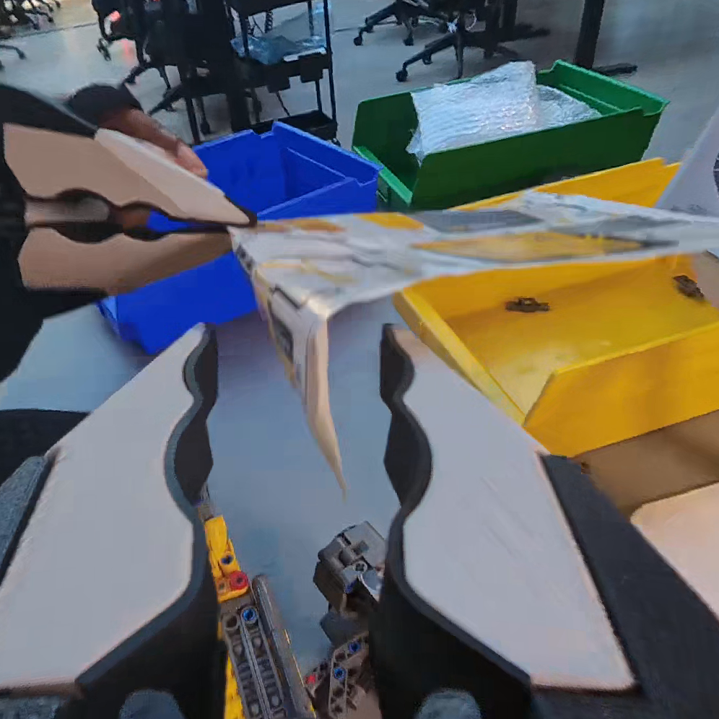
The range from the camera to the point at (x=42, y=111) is 0.206m.
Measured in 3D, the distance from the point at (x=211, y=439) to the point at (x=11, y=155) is 0.278m.
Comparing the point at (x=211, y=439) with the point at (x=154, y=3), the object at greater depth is the point at (x=154, y=3).
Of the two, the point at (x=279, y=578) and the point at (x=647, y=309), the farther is the point at (x=647, y=309).
